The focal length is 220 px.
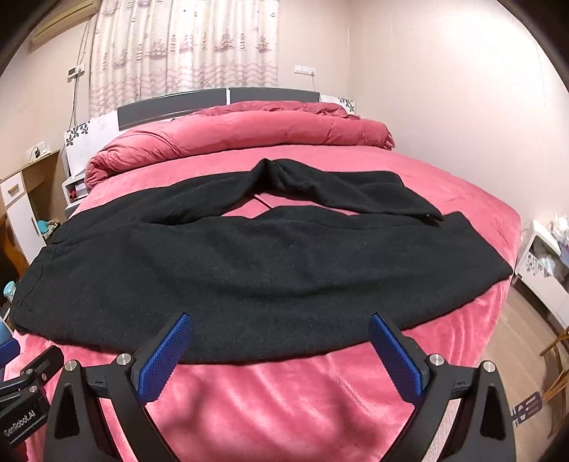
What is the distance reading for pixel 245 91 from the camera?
1.571 metres

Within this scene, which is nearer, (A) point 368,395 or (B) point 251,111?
(A) point 368,395

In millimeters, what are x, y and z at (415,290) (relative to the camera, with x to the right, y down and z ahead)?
(167, 53, 228)

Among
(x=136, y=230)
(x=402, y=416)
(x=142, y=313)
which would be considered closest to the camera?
(x=402, y=416)

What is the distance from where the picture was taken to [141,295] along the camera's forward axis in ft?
0.675

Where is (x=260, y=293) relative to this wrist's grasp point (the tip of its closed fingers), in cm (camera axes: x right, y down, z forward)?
(-2.1, 1.2, 9.6)

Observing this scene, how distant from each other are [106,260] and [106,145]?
3.122ft

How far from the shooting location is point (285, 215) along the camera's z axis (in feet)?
1.007

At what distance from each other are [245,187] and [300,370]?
0.322m

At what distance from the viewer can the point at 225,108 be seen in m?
1.240

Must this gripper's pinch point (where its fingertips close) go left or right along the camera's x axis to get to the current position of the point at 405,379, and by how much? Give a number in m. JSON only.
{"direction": "right", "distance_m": 0.049}

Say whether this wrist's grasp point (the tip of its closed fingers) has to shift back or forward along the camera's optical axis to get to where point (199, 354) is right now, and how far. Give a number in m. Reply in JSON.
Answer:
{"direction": "forward", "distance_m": 0.040}

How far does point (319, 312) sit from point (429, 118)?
2.133 metres

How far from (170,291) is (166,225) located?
0.145 meters

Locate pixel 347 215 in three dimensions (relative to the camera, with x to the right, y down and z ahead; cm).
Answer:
(11.0, -5.0, 34.0)

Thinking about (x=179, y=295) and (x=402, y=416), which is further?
(x=179, y=295)

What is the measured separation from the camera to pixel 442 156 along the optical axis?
139.5 centimetres

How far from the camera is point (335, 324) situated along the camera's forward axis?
7.80 inches

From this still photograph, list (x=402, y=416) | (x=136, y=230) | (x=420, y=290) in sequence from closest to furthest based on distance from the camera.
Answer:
(x=402, y=416) → (x=420, y=290) → (x=136, y=230)

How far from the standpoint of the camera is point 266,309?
214 mm

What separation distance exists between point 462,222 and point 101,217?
0.789 metres

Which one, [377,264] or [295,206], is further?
[295,206]

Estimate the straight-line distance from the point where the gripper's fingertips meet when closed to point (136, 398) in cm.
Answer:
9.6

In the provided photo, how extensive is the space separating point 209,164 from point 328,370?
0.700 m

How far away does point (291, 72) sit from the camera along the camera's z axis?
1.723 meters

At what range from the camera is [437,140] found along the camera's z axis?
1382 millimetres

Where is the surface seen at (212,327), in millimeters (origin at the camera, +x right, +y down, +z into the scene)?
(-63, 76, 190)
